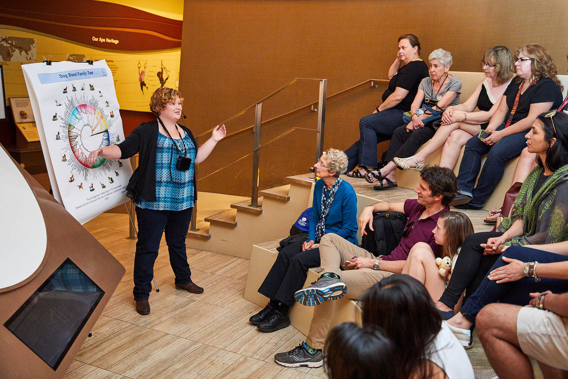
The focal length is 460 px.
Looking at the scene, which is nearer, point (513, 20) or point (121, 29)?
point (513, 20)

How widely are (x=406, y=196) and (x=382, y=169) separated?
0.37 metres

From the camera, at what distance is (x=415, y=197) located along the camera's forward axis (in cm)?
396

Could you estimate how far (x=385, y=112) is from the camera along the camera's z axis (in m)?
4.48

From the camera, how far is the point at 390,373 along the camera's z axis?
1.08 m

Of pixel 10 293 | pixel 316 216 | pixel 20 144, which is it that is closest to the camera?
pixel 10 293

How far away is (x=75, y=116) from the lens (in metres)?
2.90

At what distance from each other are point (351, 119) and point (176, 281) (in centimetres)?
295

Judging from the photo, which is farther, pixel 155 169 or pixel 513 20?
pixel 513 20

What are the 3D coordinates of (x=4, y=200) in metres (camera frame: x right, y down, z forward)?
(-1.26, 0.05, 2.07)

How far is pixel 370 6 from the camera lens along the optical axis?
212 inches

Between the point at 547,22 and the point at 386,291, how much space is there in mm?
4263

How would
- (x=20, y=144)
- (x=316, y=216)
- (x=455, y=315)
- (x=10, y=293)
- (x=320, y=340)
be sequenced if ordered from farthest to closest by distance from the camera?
(x=20, y=144), (x=316, y=216), (x=320, y=340), (x=455, y=315), (x=10, y=293)

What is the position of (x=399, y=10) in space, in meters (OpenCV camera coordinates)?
(1.31, -2.04, 5.22)

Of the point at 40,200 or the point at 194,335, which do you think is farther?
the point at 194,335

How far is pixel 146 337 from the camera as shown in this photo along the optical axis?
10.0 ft

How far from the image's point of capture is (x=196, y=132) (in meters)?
6.74

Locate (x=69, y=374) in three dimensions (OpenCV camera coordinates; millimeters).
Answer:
(-1200, 1034, 2574)

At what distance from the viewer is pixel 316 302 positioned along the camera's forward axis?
262 cm

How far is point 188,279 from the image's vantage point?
383 centimetres

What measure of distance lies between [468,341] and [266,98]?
3149mm

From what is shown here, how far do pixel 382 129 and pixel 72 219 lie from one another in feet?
9.79

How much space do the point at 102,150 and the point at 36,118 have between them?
1.56ft
